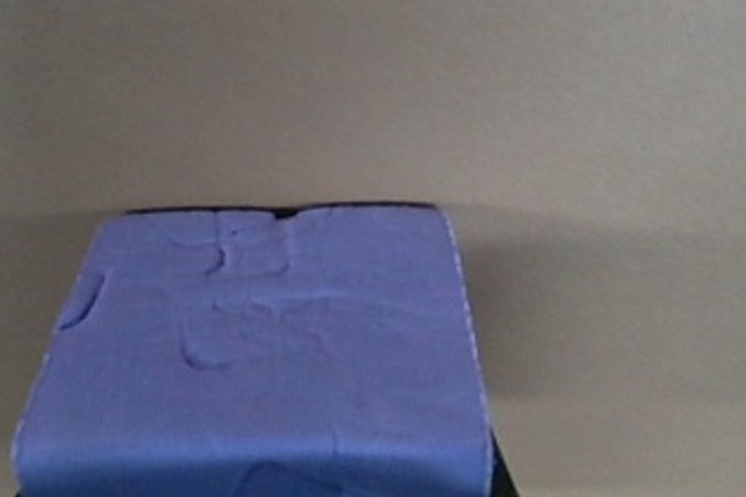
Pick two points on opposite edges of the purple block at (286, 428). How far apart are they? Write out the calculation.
Physical span ≈ 5.9 cm
Opposite edges: (20, 428), (488, 428)
Span in the image = 488 - 20 = 468 px
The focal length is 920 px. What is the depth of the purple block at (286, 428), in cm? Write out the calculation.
Depth = focal length × physical span / span in the image = 920 × 5.9 / 468 = 11.6 cm
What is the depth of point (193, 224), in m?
0.154
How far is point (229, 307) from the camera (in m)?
0.135
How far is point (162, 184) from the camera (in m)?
0.158
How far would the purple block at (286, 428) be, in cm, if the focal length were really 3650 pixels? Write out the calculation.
Depth = focal length × physical span / span in the image = 3650 × 5.9 / 468 = 46.0 cm
